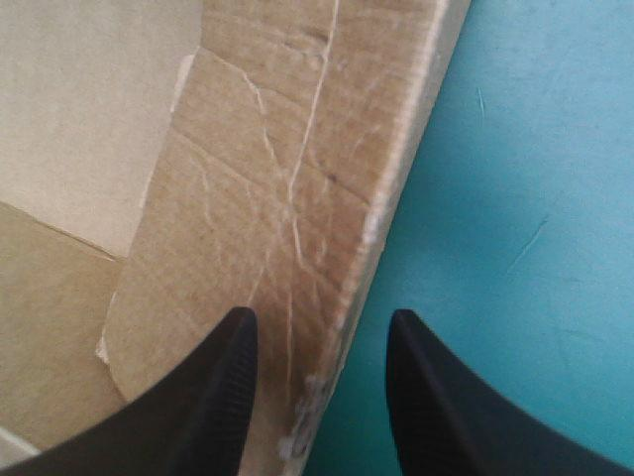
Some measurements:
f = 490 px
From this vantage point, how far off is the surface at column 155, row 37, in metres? 0.233 metres
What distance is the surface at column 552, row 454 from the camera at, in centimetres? 6.5 centimetres
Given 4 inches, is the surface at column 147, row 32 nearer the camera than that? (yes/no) No
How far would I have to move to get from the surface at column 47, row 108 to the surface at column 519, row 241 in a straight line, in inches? 9.4 inches
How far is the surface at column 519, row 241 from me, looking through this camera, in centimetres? 20.3 centimetres
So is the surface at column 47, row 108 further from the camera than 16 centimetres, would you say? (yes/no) Yes
